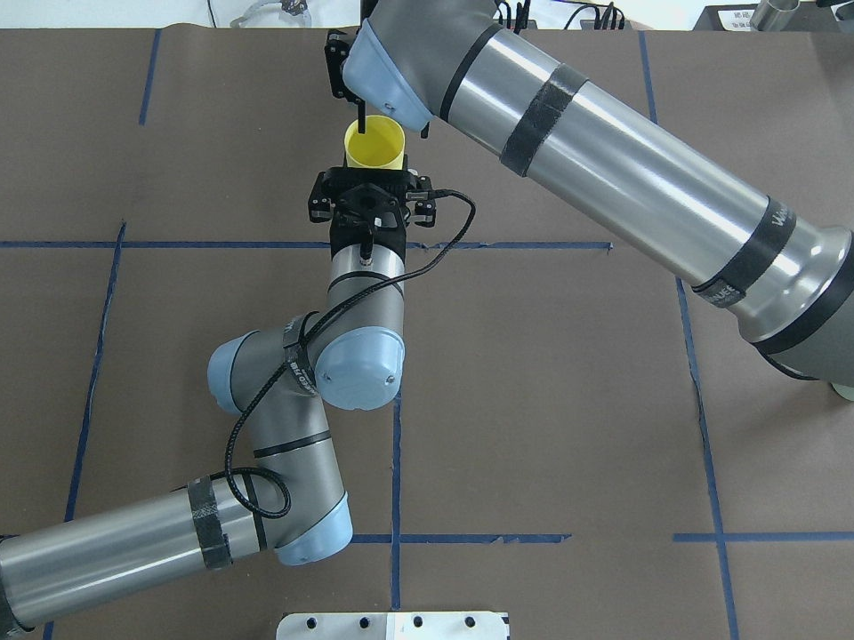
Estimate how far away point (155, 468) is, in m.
0.79
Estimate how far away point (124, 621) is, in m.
0.72
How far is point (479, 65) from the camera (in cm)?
41.5
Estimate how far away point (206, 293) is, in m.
0.87
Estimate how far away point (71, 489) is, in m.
0.77
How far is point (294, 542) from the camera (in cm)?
56.5
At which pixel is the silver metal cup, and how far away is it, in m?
(769, 15), 1.077 m
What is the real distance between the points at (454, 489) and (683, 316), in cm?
39.8
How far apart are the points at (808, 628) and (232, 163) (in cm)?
97.4
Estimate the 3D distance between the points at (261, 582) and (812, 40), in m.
1.19
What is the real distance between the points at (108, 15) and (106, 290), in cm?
64.8
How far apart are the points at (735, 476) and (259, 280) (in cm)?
68.3
